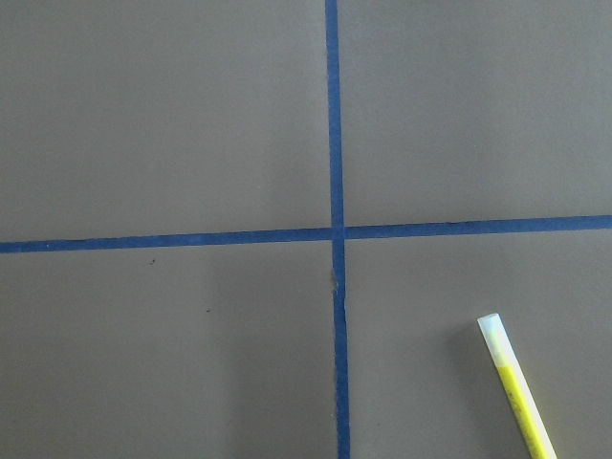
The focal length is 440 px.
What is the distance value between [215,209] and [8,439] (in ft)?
0.901

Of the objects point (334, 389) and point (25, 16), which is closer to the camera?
point (334, 389)

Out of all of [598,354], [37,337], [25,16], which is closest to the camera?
[598,354]

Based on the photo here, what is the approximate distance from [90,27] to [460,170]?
35.5 centimetres

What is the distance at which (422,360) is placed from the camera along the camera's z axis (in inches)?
13.31

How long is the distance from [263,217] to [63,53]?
9.77 inches

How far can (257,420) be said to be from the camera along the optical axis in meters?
0.354

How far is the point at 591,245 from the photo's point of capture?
326 millimetres

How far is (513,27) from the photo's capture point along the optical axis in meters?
0.348

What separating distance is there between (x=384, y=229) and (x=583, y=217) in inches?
5.76

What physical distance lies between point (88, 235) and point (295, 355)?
21.0cm

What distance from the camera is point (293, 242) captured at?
1.185 feet

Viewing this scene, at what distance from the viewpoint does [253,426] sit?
354 mm

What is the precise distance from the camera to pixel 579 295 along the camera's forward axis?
32.5cm

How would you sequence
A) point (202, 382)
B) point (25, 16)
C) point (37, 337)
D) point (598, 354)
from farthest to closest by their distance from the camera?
point (25, 16), point (37, 337), point (202, 382), point (598, 354)

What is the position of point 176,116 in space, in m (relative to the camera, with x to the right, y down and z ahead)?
(-0.114, -0.098, 0.386)

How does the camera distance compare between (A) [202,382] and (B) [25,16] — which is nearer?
(A) [202,382]

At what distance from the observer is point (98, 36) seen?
0.405 metres

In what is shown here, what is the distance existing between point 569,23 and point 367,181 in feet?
0.647

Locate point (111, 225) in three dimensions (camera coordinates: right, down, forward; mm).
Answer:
(-172, -2, 388)

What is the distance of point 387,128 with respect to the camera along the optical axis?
35.7cm

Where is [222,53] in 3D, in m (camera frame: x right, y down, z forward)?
(-0.074, -0.152, 0.384)

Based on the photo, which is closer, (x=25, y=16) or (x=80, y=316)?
(x=80, y=316)
